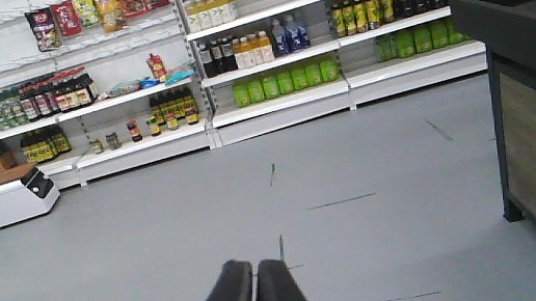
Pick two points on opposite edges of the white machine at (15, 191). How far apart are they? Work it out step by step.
True size ~ 32.2 cm
Edges: (8, 171), (26, 218)
Size in the image = sqrt((26 - 8)**2 + (218 - 171)**2) = 50 px
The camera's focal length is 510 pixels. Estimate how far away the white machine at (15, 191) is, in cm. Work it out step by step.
Depth = focal length * true size / size in the image = 510 * 32.2 / 50 = 328.4 cm
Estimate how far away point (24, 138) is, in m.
3.605
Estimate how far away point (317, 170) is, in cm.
254.1
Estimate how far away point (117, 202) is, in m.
2.934
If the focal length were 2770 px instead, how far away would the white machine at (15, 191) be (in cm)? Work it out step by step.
Depth = focal length * true size / size in the image = 2770 * 32.2 / 50 = 1783.9 cm
